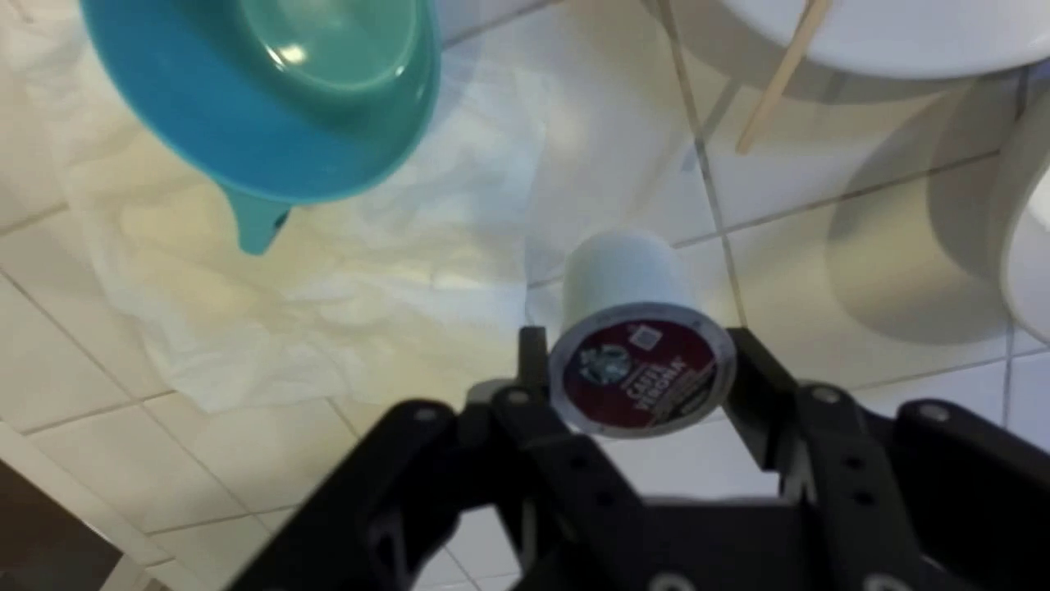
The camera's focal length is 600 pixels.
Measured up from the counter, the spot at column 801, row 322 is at zero inches.
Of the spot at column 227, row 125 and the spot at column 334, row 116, the spot at column 227, row 125 is higher.
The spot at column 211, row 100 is two inches above the counter.
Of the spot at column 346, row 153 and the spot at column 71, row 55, the spot at column 71, row 55 is lower.
